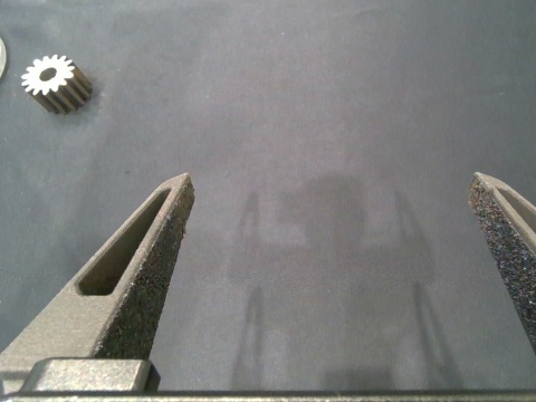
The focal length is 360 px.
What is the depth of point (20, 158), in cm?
28.9
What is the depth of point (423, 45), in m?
0.305
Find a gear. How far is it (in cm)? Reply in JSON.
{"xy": [55, 83], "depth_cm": 28.4}
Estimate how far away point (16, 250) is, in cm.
25.6
